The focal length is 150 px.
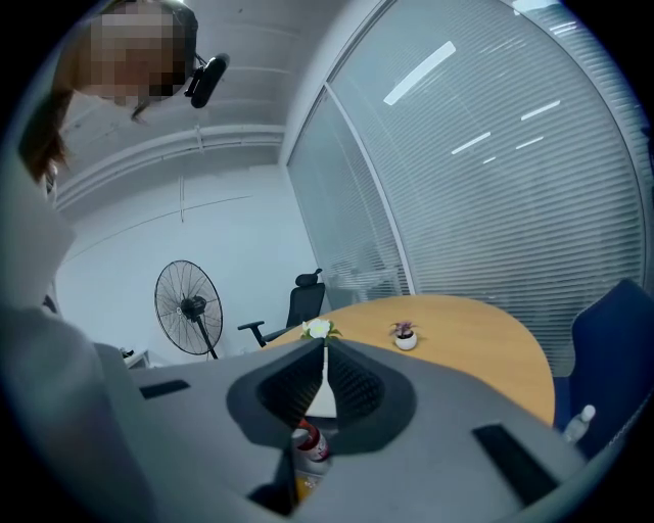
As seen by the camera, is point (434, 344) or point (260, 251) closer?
point (434, 344)

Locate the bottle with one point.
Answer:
[310, 441]

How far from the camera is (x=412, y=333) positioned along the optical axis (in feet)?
1.27

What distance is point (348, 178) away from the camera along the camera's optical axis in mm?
968

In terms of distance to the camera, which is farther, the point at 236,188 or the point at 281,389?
the point at 236,188

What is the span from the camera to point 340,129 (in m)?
0.87

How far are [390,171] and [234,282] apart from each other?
169.2cm

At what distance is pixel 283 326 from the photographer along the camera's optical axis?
63.60 inches

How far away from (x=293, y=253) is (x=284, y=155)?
4.172ft

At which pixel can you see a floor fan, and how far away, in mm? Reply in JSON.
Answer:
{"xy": [188, 303], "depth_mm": 991}

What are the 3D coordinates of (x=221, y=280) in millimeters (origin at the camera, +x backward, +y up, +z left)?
(-1437, -188, 1148)

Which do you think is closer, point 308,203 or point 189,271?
point 189,271

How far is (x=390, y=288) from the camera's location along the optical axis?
938mm

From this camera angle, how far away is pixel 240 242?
61.75 inches

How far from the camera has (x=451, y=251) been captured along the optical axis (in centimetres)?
57.6

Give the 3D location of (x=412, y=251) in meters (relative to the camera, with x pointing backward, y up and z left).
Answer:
(-0.745, 0.057, -0.430)

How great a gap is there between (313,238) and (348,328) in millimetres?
1180

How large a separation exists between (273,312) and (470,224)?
1768 mm

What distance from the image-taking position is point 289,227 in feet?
5.91
